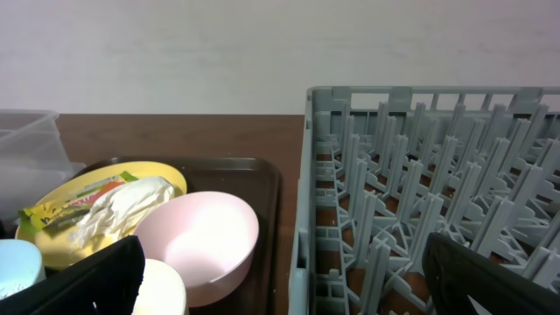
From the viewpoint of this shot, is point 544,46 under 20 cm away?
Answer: no
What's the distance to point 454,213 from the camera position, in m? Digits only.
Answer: 0.295
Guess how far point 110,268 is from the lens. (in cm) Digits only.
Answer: 7.8
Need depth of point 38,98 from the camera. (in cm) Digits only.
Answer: 65.0
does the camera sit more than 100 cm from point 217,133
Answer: no
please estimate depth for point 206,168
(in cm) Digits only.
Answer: 43.6
